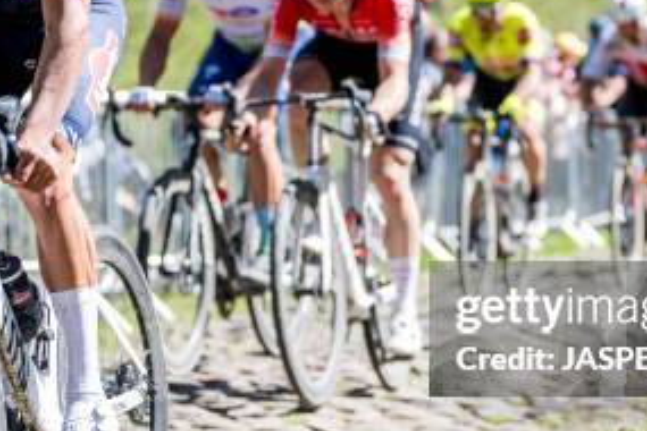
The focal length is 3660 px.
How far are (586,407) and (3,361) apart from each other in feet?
27.5

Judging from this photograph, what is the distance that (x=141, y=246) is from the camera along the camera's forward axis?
1719 centimetres

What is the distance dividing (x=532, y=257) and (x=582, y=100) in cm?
229

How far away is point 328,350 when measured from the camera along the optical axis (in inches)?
659

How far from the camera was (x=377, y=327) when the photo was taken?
17712mm

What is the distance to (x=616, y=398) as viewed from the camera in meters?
18.3

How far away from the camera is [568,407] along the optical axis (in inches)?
695

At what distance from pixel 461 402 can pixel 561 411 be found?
51 cm

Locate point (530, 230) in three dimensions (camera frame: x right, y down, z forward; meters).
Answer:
(1.57, 0.11, 27.81)

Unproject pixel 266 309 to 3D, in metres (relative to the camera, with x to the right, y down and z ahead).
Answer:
(-0.32, 0.52, 20.37)

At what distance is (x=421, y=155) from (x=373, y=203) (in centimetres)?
178

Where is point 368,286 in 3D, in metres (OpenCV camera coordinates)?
(0.22, 0.34, 17.60)

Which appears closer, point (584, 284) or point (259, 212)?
point (259, 212)

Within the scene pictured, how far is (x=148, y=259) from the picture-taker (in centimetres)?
1737

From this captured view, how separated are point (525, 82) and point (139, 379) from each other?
15682 mm

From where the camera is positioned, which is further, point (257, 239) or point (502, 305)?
point (502, 305)

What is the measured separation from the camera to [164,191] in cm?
1736

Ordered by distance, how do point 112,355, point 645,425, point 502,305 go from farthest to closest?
1. point 502,305
2. point 645,425
3. point 112,355

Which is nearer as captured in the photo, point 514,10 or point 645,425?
point 645,425

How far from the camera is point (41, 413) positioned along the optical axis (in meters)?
9.83

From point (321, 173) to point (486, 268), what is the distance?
8218 mm

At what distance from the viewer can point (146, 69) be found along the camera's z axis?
61.1ft

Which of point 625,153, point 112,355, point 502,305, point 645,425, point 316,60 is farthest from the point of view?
point 625,153
